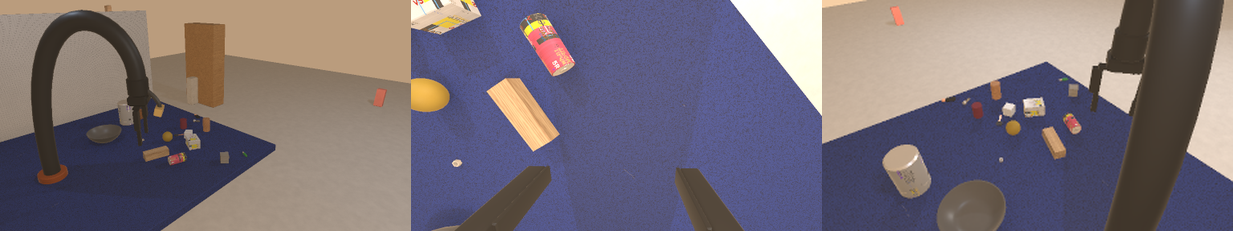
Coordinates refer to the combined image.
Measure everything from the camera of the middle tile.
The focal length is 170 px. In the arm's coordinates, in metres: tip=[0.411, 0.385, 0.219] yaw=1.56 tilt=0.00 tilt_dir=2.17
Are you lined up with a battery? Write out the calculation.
Battery: pixel (547, 43)
Spot straight below the gripper: (622, 117)
Error right in the image ~ -0.083 m
Error up in the image ~ 0.092 m
Image right, in the arm's axes = (cos(yaw), sin(yaw)) = (cos(1.56), sin(1.56)) = (0.011, 1.000)
Image up, in the arm's axes = (-sin(yaw), cos(yaw)) = (-1.000, 0.011)
Move = error right * image right + error up * image up = -0.083 * (0.011, 1.000) + 0.092 * (-1.000, 0.011) = (-0.093, -0.082) m
Target = tip + move = (0.411, 0.385) + (-0.093, -0.082) = (0.318, 0.303) m
Distance to move = sqrt((-0.093)**2 + (-0.082)**2) = 0.124 m
Lined up (within 0.02 m)? 0.124 >= 0.02, so no
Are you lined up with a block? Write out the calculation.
Block: pixel (523, 112)
Spot straight below the gripper: (622, 117)
Error right in the image ~ -0.126 m
Error up in the image ~ 0.013 m
Image right, in the arm's axes = (cos(yaw), sin(yaw)) = (cos(1.56), sin(1.56)) = (0.011, 1.000)
Image up, in the arm's axes = (-sin(yaw), cos(yaw)) = (-1.000, 0.011)
Move = error right * image right + error up * image up = -0.126 * (0.011, 1.000) + 0.013 * (-1.000, 0.011) = (-0.014, -0.126) m
Target = tip + move = (0.411, 0.385) + (-0.014, -0.126) = (0.397, 0.259) m
Distance to move = sqrt((-0.014)**2 + (-0.126)**2) = 0.127 m
Lined up (within 0.02 m)? 0.127 >= 0.02, so no
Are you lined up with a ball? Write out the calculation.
Ball: pixel (423, 94)
Spot straight below the gripper: (622, 117)
Error right in the image ~ -0.238 m
Error up in the image ~ 0.035 m
Image right, in the arm's axes = (cos(yaw), sin(yaw)) = (cos(1.56), sin(1.56)) = (0.011, 1.000)
Image up, in the arm's axes = (-sin(yaw), cos(yaw)) = (-1.000, 0.011)
Move = error right * image right + error up * image up = -0.238 * (0.011, 1.000) + 0.035 * (-1.000, 0.011) = (-0.038, -0.238) m
Target = tip + move = (0.411, 0.385) + (-0.038, -0.238) = (0.373, 0.147) m
Distance to move = sqrt((-0.038)**2 + (-0.238)**2) = 0.241 m
Lined up (within 0.02 m)? 0.241 >= 0.02, so no
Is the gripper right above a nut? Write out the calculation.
Nut: pixel (457, 163)
Spot straight below the gripper: (622, 117)
Error right in the image ~ -0.257 m
Error up in the image ~ -0.072 m
Image right, in the arm's axes = (cos(yaw), sin(yaw)) = (cos(1.56), sin(1.56)) = (0.011, 1.000)
Image up, in the arm's axes = (-sin(yaw), cos(yaw)) = (-1.000, 0.011)
Move = error right * image right + error up * image up = -0.257 * (0.011, 1.000) + (-0.072) * (-1.000, 0.011) = (0.069, -0.258) m
Target = tip + move = (0.411, 0.385) + (0.069, -0.258) = (0.480, 0.127) m
Distance to move = sqrt(0.069**2 + (-0.258)**2) = 0.267 m
Lined up (within 0.02 m)? 0.267 >= 0.02, so no
